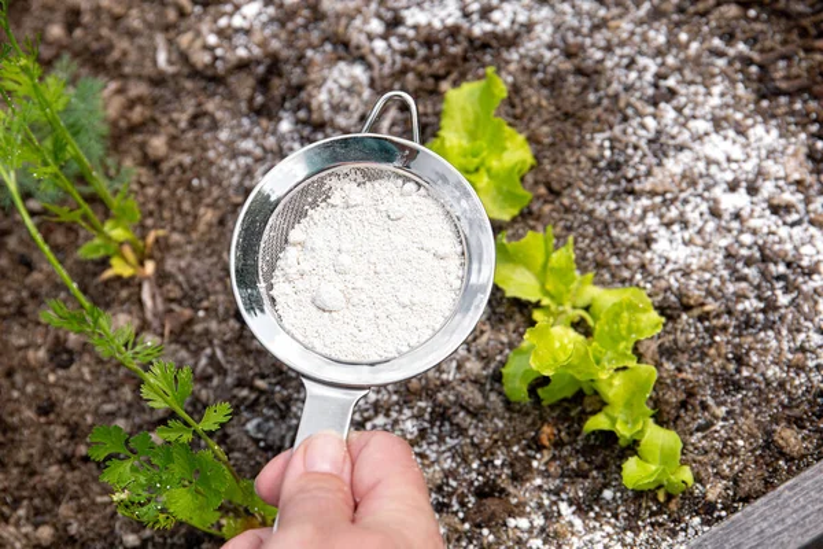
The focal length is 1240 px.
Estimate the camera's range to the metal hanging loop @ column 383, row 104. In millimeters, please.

436 millimeters

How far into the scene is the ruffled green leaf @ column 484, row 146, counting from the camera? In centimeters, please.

48.2 centimeters

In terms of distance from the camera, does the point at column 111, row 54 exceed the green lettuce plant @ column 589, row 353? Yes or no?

Yes

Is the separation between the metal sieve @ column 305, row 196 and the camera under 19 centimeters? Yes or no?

No

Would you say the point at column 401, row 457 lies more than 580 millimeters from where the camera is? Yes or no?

No

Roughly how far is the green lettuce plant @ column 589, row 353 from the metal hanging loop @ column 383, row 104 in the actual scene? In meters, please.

0.114 meters

